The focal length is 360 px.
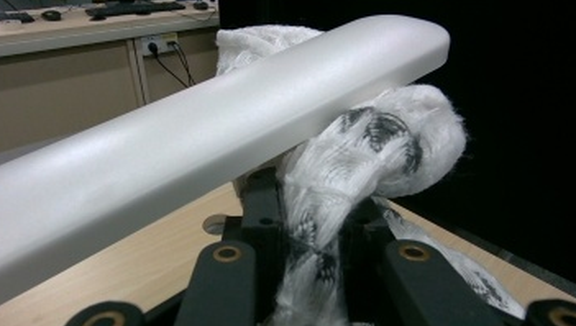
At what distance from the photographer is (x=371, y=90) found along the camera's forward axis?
0.096 m

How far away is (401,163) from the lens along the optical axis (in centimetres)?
8.7

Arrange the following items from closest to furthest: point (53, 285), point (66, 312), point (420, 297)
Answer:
1. point (420, 297)
2. point (66, 312)
3. point (53, 285)

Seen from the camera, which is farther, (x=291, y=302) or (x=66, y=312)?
(x=66, y=312)

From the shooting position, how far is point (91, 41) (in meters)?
1.371

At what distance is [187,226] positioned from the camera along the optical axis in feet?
1.766

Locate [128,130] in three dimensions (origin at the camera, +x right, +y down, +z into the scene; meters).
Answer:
(-0.037, -0.008, 0.081)

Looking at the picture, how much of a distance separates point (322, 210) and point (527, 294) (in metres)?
0.495

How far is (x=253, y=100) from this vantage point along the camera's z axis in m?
0.087

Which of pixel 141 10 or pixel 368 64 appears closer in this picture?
pixel 368 64

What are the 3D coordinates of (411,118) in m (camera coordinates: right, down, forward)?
(0.030, -0.011, 0.090)

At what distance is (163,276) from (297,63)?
0.432 m

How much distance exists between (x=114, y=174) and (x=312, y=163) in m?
0.045

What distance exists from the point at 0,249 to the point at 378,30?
10.3 centimetres

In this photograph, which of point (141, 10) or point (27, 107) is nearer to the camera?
point (27, 107)

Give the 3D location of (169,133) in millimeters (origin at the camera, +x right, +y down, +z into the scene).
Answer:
(-27, -7, 81)

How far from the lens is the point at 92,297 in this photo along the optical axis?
421 mm

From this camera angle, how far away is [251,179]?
0.097 meters

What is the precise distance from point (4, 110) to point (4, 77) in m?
0.125

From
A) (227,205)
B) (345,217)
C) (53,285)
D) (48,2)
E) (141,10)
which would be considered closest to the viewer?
(345,217)

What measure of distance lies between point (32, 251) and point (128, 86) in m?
1.693

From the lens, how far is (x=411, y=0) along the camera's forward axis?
1.046m

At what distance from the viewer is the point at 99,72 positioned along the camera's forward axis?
146.5 cm
